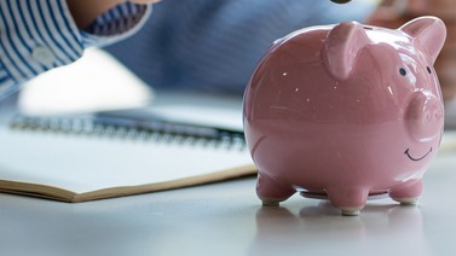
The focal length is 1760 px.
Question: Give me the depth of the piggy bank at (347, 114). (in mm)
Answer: 804 millimetres

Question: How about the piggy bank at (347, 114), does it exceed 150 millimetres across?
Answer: no

